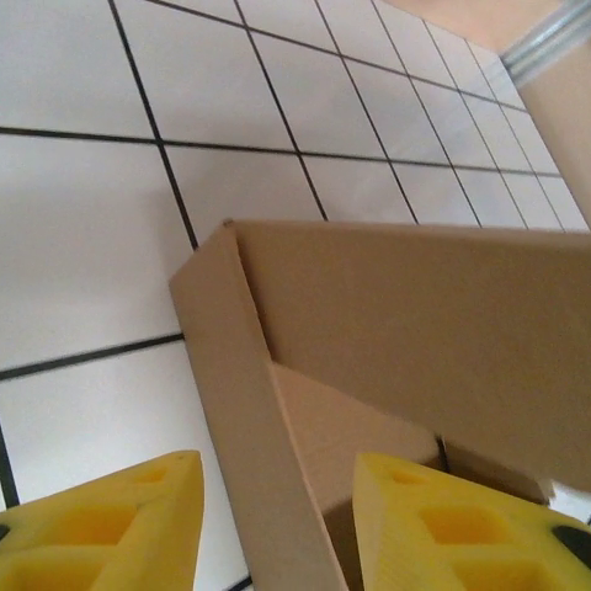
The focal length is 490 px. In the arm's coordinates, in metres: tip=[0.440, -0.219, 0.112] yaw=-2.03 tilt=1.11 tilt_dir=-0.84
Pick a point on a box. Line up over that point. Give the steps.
Box: at (341, 339)
Going straight down, the gripper lands at: (100, 518)
Offset right in the image ≈ 0.035 m
Offset up in the image ≈ 0.044 m
Image right, in the arm's axes = (cos(yaw), sin(yaw)) = (cos(-2.03), sin(-2.03)) = (-0.443, -0.896)
Image up, in the arm's axes = (-sin(yaw), cos(yaw)) = (0.896, -0.443)
Move = offset right * image right + offset up * image up = 0.035 * (-0.443, -0.896) + 0.044 * (0.896, -0.443) = (0.024, -0.051) m
Target = tip + move = (0.440, -0.219) + (0.024, -0.051) = (0.464, -0.270) m
Distance to move = sqrt(0.024^2 + (-0.051)^2) = 0.056 m
Lined up before moving (within 0.02 m)? 0.056 >= 0.02, so no
